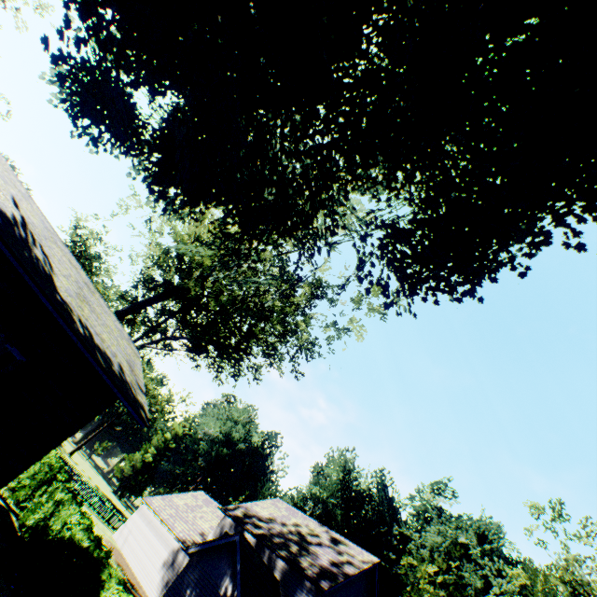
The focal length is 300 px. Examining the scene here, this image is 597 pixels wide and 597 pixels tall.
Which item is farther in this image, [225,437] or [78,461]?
[225,437]

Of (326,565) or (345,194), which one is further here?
(326,565)

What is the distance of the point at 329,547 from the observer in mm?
23000

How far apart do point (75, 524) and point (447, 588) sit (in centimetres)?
5736

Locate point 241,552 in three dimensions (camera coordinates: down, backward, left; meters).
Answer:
(14.04, -16.48, 3.17)

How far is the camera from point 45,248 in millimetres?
8219

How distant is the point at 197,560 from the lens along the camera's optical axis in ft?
58.0

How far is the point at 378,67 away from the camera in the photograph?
9672mm

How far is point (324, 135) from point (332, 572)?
85.1 ft

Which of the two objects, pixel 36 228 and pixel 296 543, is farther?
pixel 296 543

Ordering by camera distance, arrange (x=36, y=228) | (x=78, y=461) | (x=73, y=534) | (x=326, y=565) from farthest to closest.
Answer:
1. (x=78, y=461)
2. (x=326, y=565)
3. (x=73, y=534)
4. (x=36, y=228)

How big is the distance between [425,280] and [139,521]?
34.3 meters

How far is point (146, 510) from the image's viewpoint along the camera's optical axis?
2894cm

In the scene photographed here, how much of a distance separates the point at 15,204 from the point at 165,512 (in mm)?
31009

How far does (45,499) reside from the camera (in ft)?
41.9

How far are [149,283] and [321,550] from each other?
2322 cm

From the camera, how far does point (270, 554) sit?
21.2 meters

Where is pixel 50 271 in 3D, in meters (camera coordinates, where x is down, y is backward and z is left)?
(-0.65, -7.35, 6.10)

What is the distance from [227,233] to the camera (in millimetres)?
13594

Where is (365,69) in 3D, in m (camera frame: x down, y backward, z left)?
(-7.56, -9.86, -2.20)

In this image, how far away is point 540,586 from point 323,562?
1369 centimetres

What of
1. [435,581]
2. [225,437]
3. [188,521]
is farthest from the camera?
[225,437]

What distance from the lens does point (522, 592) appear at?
4003 centimetres
